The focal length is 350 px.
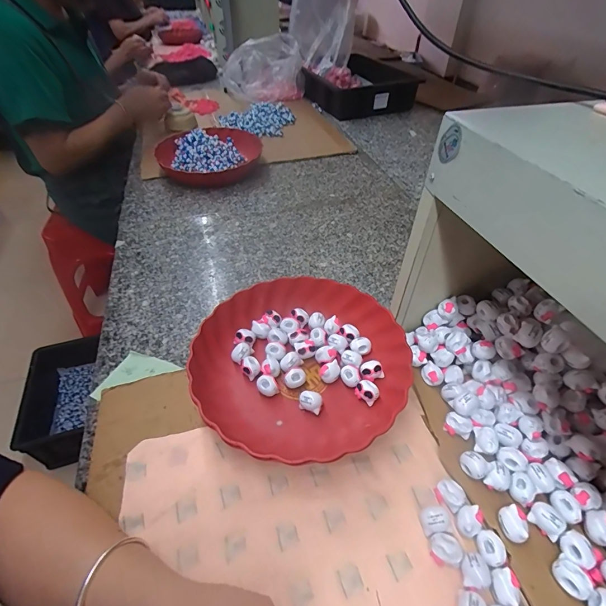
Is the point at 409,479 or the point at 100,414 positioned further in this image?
the point at 100,414

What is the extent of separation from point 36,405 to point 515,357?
136.5 centimetres

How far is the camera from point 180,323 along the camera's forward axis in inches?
19.21

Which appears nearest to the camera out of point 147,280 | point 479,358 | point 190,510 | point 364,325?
point 190,510

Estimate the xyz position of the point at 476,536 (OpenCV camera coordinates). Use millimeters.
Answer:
(149, 200, 299)

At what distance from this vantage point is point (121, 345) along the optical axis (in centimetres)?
45.9

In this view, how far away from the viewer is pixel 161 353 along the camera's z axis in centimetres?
45.3

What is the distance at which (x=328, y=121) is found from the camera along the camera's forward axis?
3.366 ft

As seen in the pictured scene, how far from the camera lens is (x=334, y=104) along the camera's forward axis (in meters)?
1.029

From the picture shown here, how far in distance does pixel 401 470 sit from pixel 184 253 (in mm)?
463

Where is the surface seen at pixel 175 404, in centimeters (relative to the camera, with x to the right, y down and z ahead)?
(-14.5, 11.5, 39.5)

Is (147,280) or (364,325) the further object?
(147,280)

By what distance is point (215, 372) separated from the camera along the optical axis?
0.407 meters

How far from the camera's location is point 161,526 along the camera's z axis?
0.311m

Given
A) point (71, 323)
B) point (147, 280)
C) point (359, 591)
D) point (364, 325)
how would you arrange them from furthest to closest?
point (71, 323) > point (147, 280) > point (364, 325) > point (359, 591)

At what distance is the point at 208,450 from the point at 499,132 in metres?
0.376

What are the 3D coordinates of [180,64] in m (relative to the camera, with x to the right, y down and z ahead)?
(-0.458, -0.894, 1.307)

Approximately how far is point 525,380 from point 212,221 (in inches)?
21.82

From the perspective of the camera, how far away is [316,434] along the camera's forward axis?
364mm

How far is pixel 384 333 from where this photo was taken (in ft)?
1.405

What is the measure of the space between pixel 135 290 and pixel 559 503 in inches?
22.24

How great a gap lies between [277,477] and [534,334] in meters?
0.294

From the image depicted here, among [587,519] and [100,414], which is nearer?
[587,519]
